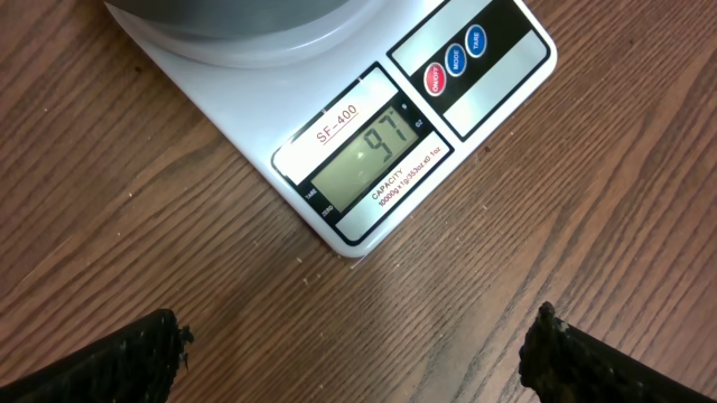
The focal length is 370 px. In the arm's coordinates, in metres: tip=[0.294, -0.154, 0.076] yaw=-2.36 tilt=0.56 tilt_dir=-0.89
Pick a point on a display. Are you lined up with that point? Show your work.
Display: at (384, 140)
Where the gripper would land: (347, 287)
Gap right in the image ≈ 0.015 m
Gap up in the image ≈ 0.069 m
Image right, in the arm's axes = (cos(yaw), sin(yaw)) = (cos(-2.36), sin(-2.36)) = (-0.710, -0.704)
Image up, in the arm's axes = (-sin(yaw), cos(yaw)) = (0.704, -0.710)
Move = gap right * image right + gap up * image up = 0.015 * (-0.710, -0.704) + 0.069 * (0.704, -0.710) = (0.038, -0.060) m
New position = tip + move = (0.294, -0.154) + (0.038, -0.060) = (0.332, -0.214) m
Length of the move = sqrt(0.038^2 + (-0.060)^2) = 0.071 m
Lined up (within 0.02 m)? 0.071 >= 0.02, so no
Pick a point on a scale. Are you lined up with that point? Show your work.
Scale: at (356, 100)
Where the gripper would land: (347, 287)
Gap right in the image ≈ 0.003 m
Gap up in the image ≈ 0.086 m
Image right, in the arm's axes = (cos(yaw), sin(yaw)) = (cos(-2.36), sin(-2.36)) = (-0.710, -0.704)
Image up, in the arm's axes = (-sin(yaw), cos(yaw)) = (0.704, -0.710)
Move = gap right * image right + gap up * image up = 0.003 * (-0.710, -0.704) + 0.086 * (0.704, -0.710) = (0.058, -0.063) m
New position = tip + move = (0.294, -0.154) + (0.058, -0.063) = (0.352, -0.217) m
Length of the move = sqrt(0.058^2 + (-0.063)^2) = 0.086 m
Lined up (within 0.02 m)? 0.086 >= 0.02, so no
